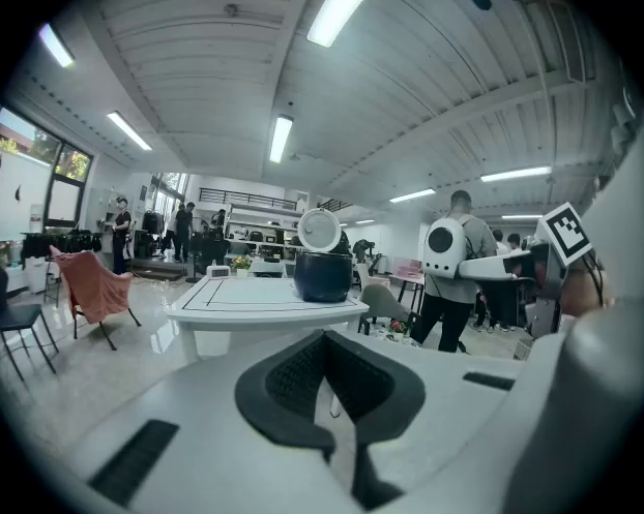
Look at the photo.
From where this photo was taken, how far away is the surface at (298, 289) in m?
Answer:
0.73
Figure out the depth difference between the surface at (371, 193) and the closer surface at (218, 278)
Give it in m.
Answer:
3.66
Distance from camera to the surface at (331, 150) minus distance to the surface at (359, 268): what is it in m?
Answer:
0.73
